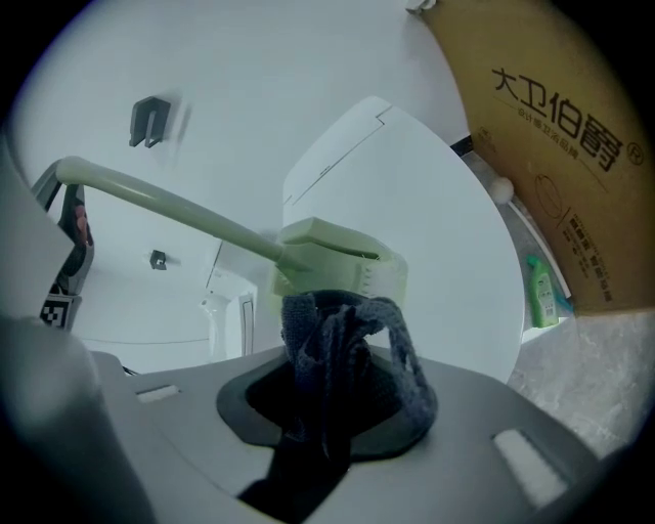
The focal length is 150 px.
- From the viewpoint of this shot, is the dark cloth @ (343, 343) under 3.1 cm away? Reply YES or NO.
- NO
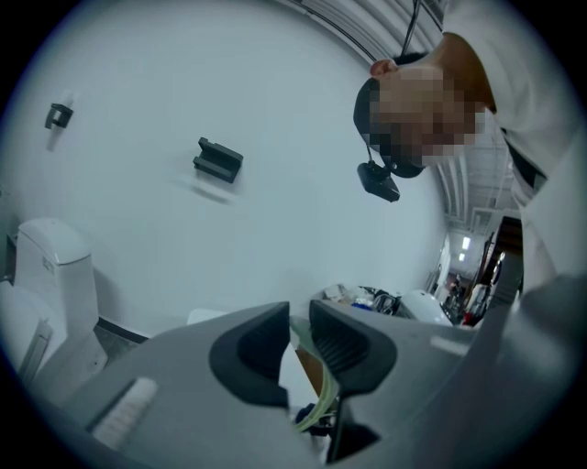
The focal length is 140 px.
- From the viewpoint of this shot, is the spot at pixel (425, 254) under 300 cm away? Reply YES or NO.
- YES
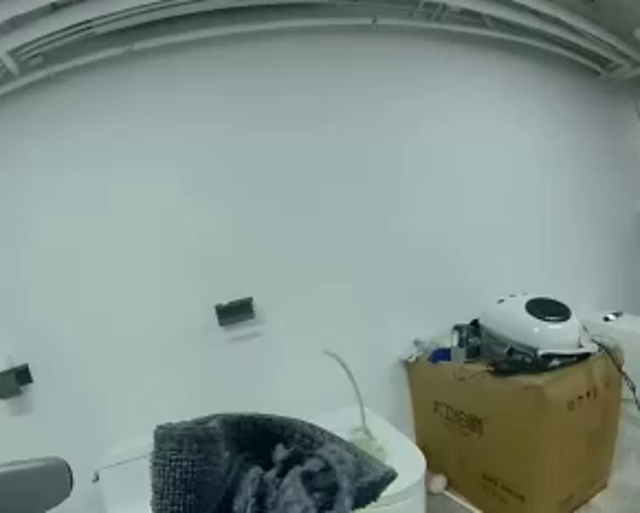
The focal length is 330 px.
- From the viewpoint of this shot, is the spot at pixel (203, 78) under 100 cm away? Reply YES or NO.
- NO
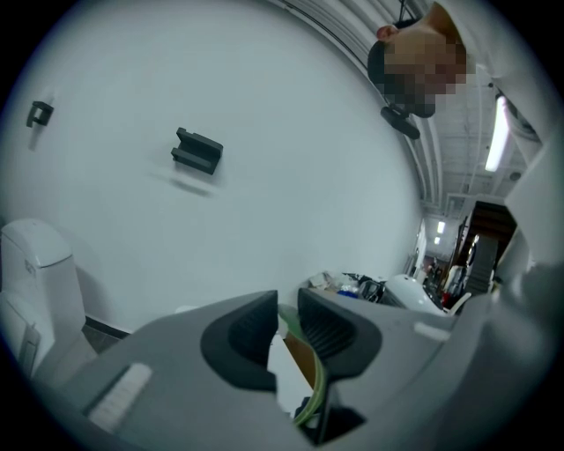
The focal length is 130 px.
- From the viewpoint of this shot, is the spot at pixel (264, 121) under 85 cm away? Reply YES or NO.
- YES
